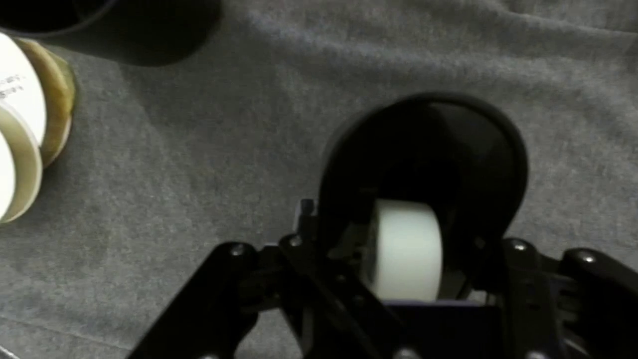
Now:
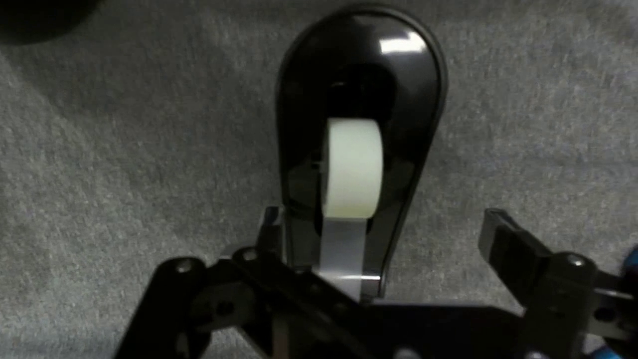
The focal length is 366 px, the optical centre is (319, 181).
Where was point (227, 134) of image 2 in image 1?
[277, 160]
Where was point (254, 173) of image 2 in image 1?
[293, 196]
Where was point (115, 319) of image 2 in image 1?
[149, 304]
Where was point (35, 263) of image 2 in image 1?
[96, 241]
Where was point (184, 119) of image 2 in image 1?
[245, 142]
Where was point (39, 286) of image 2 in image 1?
[93, 262]
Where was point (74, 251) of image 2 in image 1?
[130, 236]
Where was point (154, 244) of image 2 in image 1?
[197, 242]
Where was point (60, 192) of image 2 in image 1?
[132, 185]
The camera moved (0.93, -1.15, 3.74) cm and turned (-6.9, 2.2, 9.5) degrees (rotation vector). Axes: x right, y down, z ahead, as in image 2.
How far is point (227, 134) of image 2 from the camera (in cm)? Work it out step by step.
Same point in image 1: (277, 160)
Lens distortion: small
With the camera's turn undone = (277, 160) rotated by (6.9, -2.2, -9.5) degrees = (255, 124)
Disparity in x = 255 - 227 = 28 px
Pixels from centre = 255 - 319 = -64 px
Depth = (focal length * move right - pixels from centre * move ahead) / disparity = (366 * 0.93 - (-64) * 3.74) / 28 = (340.38 - (-239.36)) / 28 = 579.74 / 28 = 20.7 cm
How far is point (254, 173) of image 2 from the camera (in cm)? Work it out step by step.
Same point in image 1: (293, 196)
Lens distortion: small
With the camera's turn undone = (293, 196) rotated by (6.9, -2.2, -9.5) degrees = (278, 157)
Disparity in x = 278 - 254 = 24 px
Pixels from centre = 278 - 319 = -41 px
Depth = (focal length * move right - pixels from centre * move ahead) / disparity = (366 * 0.93 - (-41) * 3.74) / 24 = (340.38 - (-153.34)) / 24 = 493.72 / 24 = 20.6 cm
